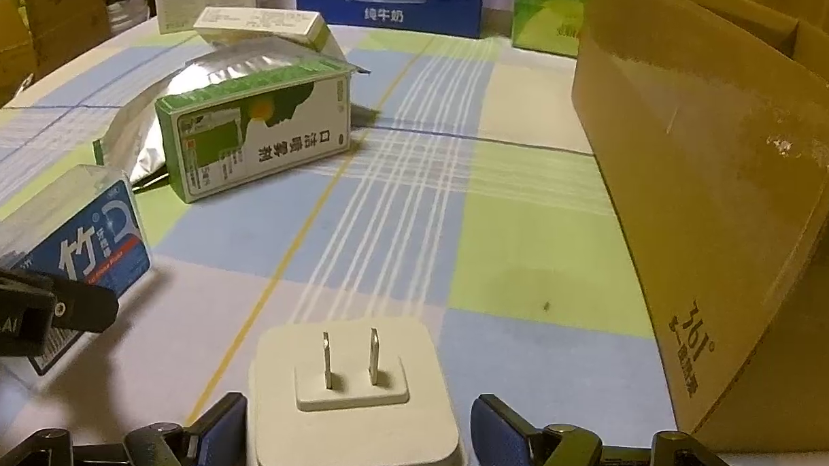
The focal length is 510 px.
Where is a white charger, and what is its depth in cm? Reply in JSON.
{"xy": [353, 424], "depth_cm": 12.2}
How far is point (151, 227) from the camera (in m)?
0.258
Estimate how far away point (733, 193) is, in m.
0.131
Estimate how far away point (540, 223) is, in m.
0.260
